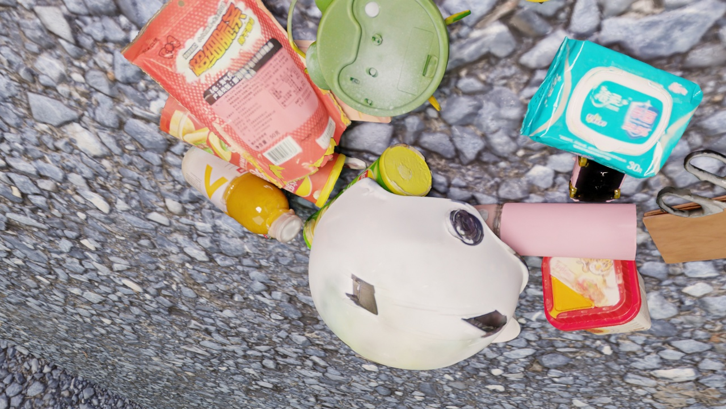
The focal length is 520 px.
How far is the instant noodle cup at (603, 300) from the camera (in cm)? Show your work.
Edges: (543, 295), (646, 295)
Real size across the line of sight ≈ 13.3 cm
Size in the image = 646 − 543 = 103 px
Distance = focal length × real size ÷ size in the image = 520 × 13.3 ÷ 103 = 67.1 cm
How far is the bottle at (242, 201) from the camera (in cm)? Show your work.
Edges: (182, 165), (303, 225)
Real size across the line of sight ≈ 17.2 cm
Size in the image = √((303 − 182)² + (225 − 165)²) = 135 px
Distance = focal length × real size ÷ size in the image = 520 × 17.2 ÷ 135 = 66.3 cm
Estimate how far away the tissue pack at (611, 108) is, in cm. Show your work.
Edges: (541, 84), (680, 138)
Real size across the line of sight ≈ 13.4 cm
Size in the image = √((680 − 541)² + (138 − 84)²) = 149 px
Distance = focal length × real size ÷ size in the image = 520 × 13.4 ÷ 149 = 46.8 cm
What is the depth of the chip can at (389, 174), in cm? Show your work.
Edges: (303, 227), (430, 169)
Real size across the line of sight ≈ 18.3 cm
Size in the image = √((430 − 303)² + (227 − 169)²) = 140 px
Distance = focal length × real size ÷ size in the image = 520 × 18.3 ÷ 140 = 68.0 cm
